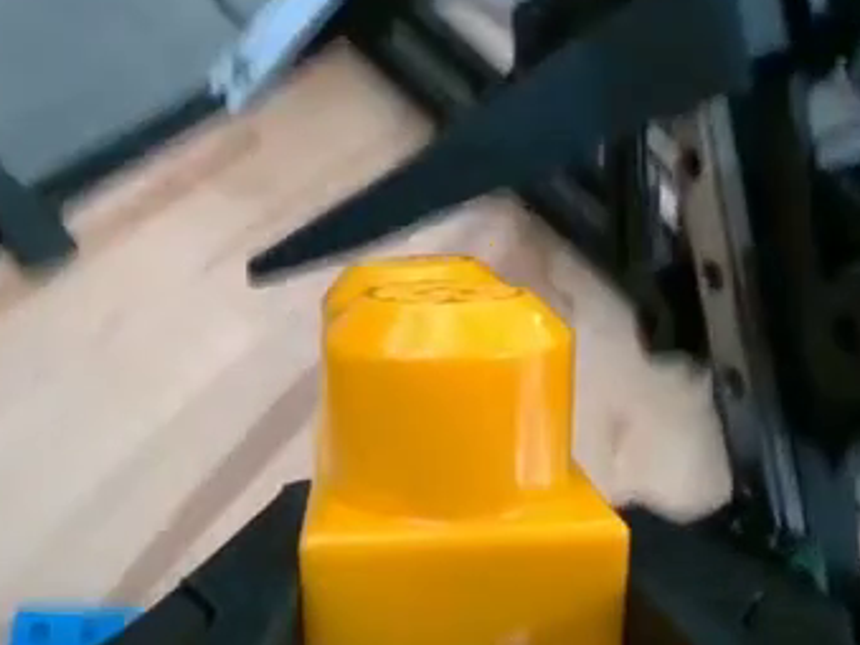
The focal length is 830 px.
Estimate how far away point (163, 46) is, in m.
1.701
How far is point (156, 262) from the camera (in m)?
0.375
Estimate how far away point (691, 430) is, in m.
0.483
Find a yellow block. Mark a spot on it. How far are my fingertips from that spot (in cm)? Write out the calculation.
Where the fingertips would meet: pixel (446, 523), depth: about 10.9 cm
Yellow block: pixel (465, 539), depth: about 7.7 cm
Ahead = object depth - fingertip depth = 7.7 - 10.9 = -3.2 cm
Right of the fingertips: about -0.1 cm
Down from the fingertips: about -0.4 cm
Total distance = sqrt(ahead^2 + right^2 + down^2) = sqrt((-3.2)^2 + (-0.1)^2 + (-0.4)^2) = 3.2 cm
